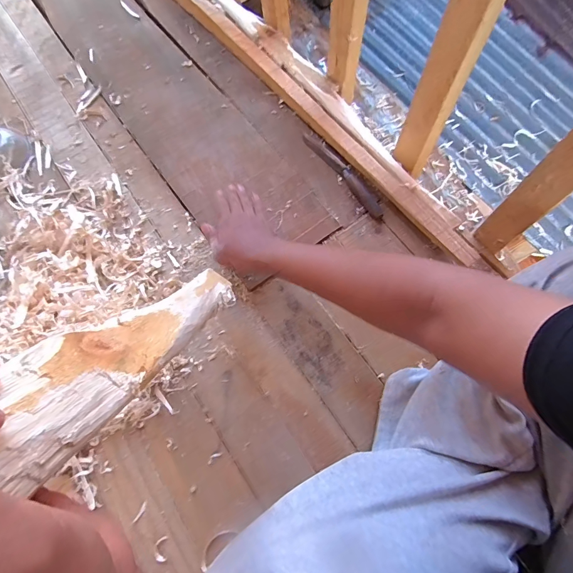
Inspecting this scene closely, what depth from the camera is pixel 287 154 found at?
0.668m

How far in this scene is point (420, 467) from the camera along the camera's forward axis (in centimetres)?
39.2

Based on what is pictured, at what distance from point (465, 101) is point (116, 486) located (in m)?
1.540

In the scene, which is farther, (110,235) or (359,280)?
(110,235)

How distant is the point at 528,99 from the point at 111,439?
1.710 metres

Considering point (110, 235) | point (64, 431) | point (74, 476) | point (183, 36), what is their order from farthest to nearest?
point (183, 36), point (110, 235), point (74, 476), point (64, 431)

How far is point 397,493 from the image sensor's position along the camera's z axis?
0.365 m

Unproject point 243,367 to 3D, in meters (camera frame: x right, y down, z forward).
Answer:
(-0.064, 0.122, 0.538)

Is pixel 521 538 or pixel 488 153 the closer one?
pixel 521 538

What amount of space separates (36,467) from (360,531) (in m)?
0.293

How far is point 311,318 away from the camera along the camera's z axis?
556 mm

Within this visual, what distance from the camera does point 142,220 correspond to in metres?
0.619

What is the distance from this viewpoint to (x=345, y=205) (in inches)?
24.68

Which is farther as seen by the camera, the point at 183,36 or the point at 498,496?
the point at 183,36

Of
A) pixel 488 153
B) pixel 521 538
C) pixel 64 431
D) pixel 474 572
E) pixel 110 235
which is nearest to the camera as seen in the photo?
pixel 64 431

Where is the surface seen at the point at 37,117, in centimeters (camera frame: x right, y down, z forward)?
(-50.1, -34.0, 72.2)

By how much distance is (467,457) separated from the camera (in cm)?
38.6

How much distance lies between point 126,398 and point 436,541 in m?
0.306

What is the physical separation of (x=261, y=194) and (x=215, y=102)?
228 mm

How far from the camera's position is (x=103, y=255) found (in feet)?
1.928

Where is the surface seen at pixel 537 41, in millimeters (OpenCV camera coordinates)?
(967, -943, 1383)

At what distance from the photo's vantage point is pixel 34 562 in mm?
94

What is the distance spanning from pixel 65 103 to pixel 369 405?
81.3 cm
